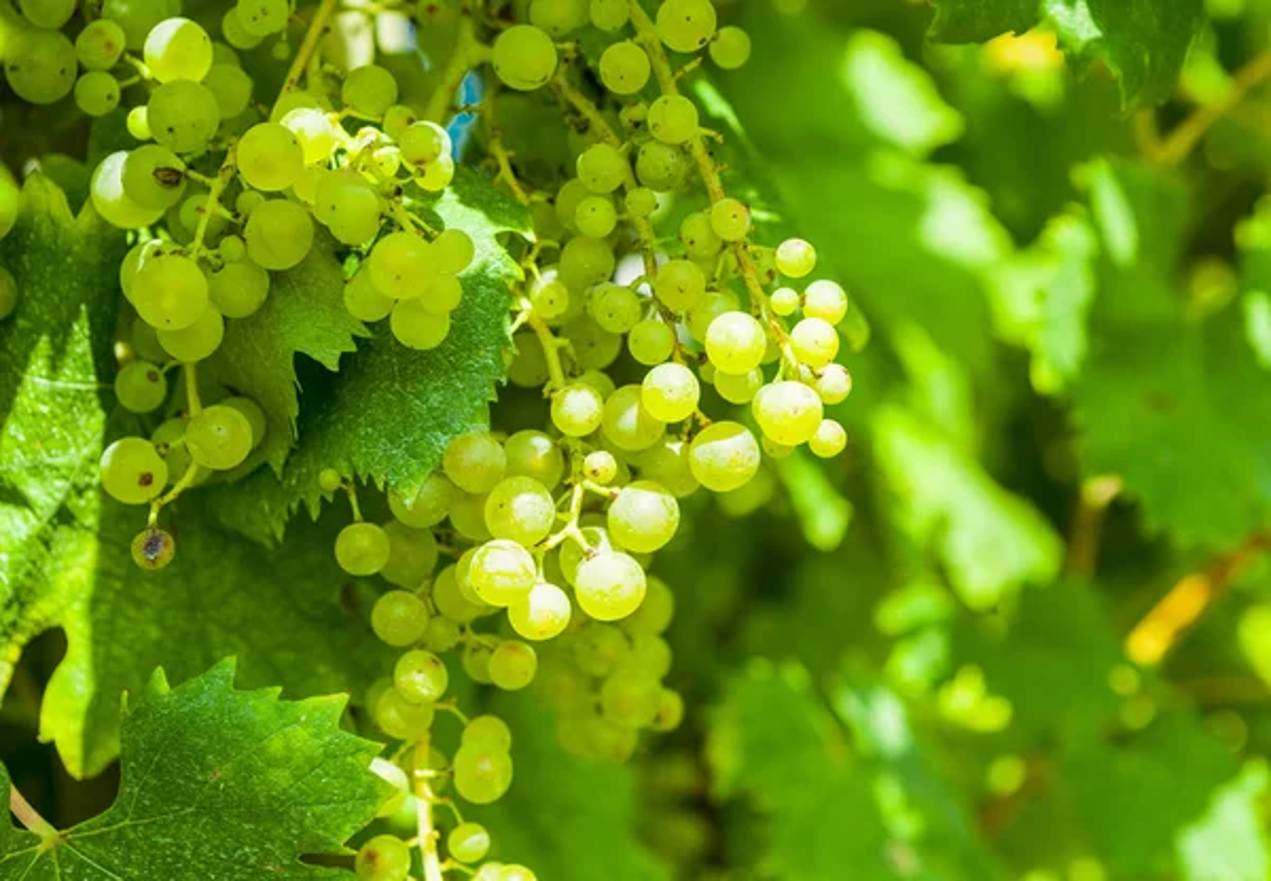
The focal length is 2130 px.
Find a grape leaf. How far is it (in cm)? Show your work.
Position in the image: (399, 384)
Edges: (267, 541), (526, 214)
Size in the image = √((526 - 267)² + (541 - 214)²) = 417 px
Physical size ≈ 7.2 cm
Depth = focal length × physical size / size in the image = 2130 × 7.2 / 417 = 36.8 cm
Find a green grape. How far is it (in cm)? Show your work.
Position in the image: (170, 291)
Edges: (151, 257), (189, 325)
Size in the image = √((189 - 151)² + (325 - 257)²) = 78 px
Physical size ≈ 1.3 cm
Depth = focal length × physical size / size in the image = 2130 × 1.3 / 78 = 35.5 cm
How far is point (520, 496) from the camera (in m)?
0.355
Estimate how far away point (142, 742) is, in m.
0.359
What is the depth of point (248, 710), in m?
0.359
